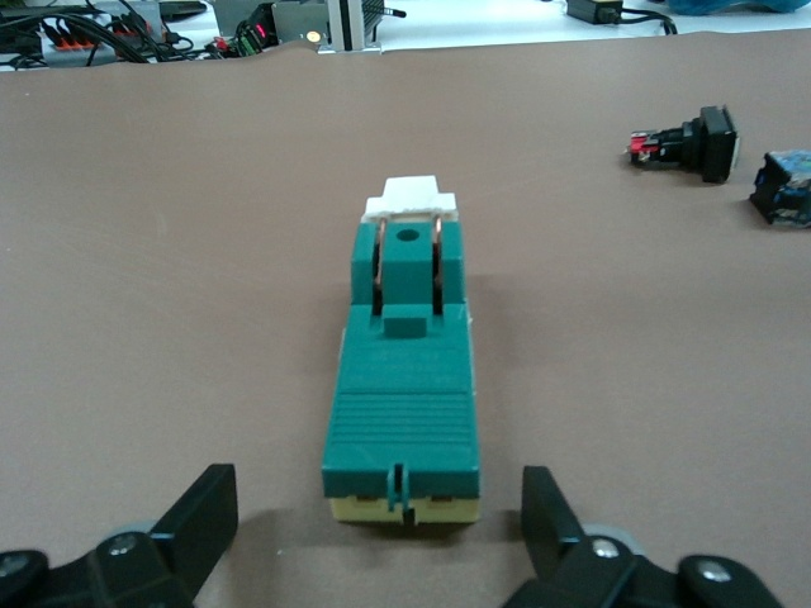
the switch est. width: 4 cm
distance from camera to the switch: 15 cm
